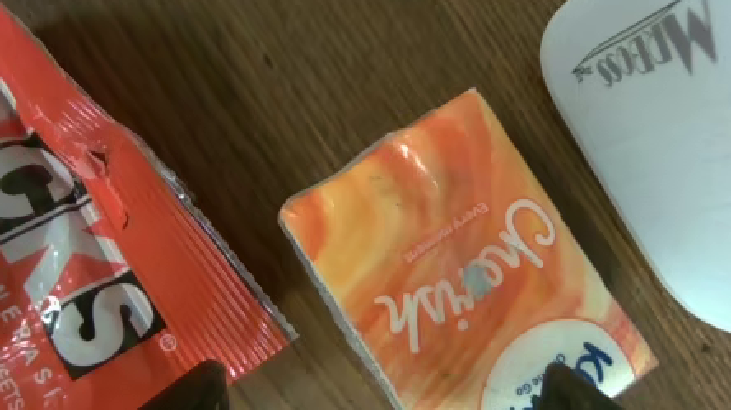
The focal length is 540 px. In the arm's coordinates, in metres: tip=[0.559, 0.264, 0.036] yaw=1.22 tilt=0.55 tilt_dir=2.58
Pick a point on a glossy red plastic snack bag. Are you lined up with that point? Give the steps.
Glossy red plastic snack bag: at (58, 285)
Spot straight below the gripper: (374, 379)
Offset right in the image: about -0.065 m
Offset up in the image: about 0.018 m
Image right, in the arm's axes = (cos(yaw), sin(yaw)) = (cos(1.22), sin(1.22)) = (0.344, 0.939)
Image up, in the arm's axes = (-sin(yaw), cos(yaw)) = (-0.939, 0.344)
Move = offset right * image right + offset up * image up = -0.065 * (0.344, 0.939) + 0.018 * (-0.939, 0.344) = (-0.039, -0.055) m
New position = tip + move = (0.559, 0.264) + (-0.039, -0.055) = (0.520, 0.209) m
Distance to move = sqrt((-0.039)^2 + (-0.055)^2) = 0.067 m
Lined up (within 0.02 m)? 0.067 >= 0.02, so no
